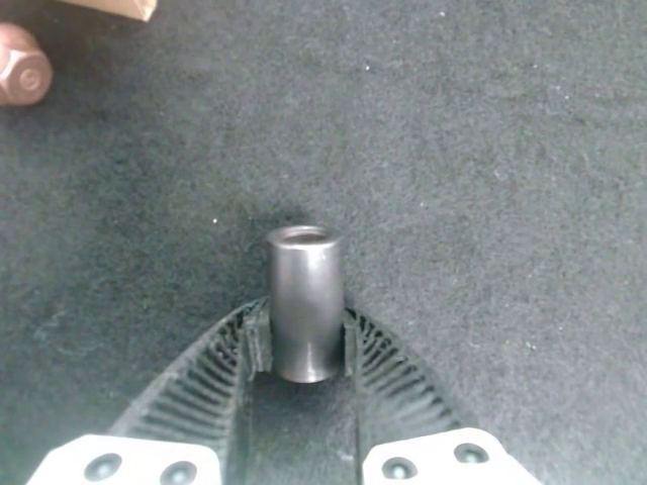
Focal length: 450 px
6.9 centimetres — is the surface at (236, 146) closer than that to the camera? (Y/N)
N
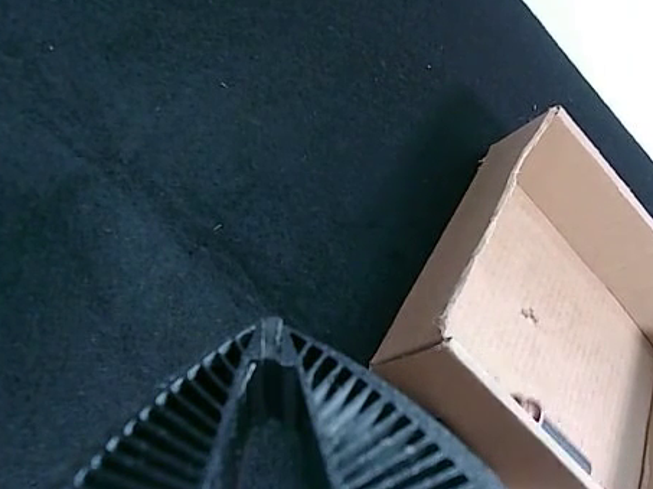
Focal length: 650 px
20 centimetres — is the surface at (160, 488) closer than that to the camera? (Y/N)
Y
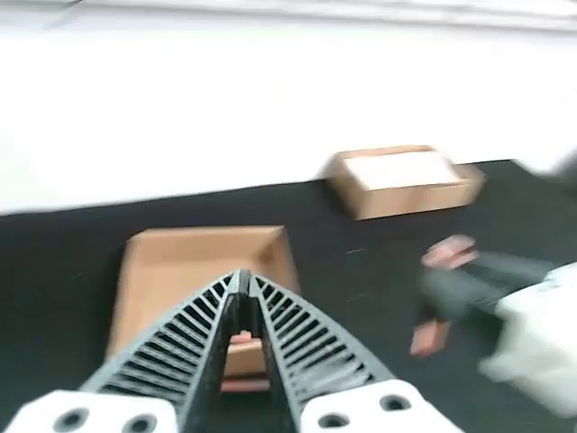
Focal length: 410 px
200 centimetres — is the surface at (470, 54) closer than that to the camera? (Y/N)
Y
